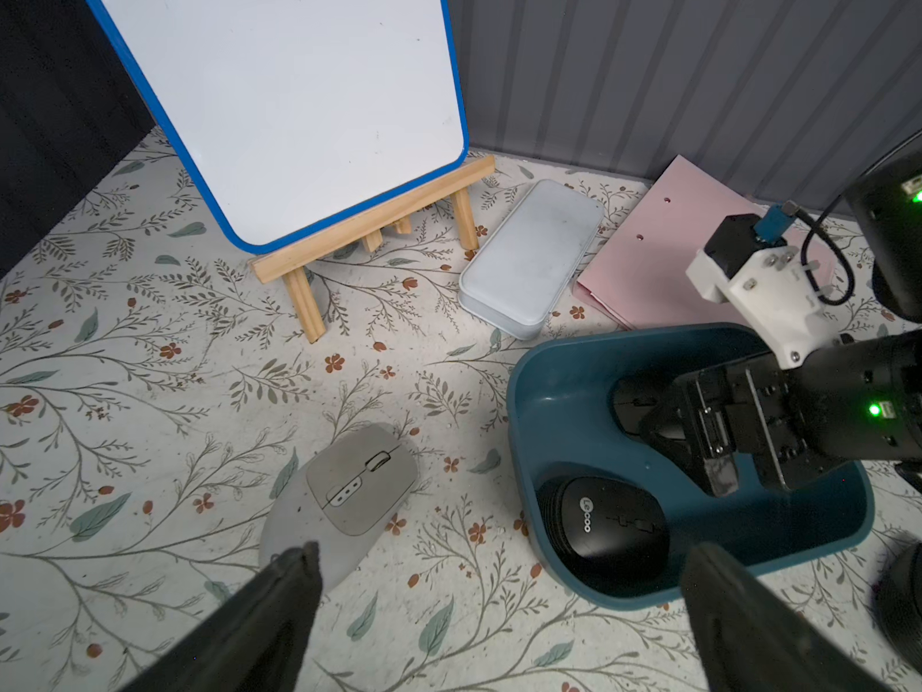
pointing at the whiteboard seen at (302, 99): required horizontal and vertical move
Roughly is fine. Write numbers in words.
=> Left five inches and up four inches.
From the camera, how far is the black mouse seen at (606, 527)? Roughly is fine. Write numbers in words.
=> Ten inches.
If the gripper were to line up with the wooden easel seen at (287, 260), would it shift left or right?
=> Left.
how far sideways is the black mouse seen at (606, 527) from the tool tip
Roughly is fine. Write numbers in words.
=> Right three inches.
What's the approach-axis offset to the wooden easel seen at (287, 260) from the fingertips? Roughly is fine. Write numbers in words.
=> Eight inches.
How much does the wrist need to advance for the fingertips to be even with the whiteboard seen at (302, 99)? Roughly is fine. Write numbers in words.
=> Nine inches.
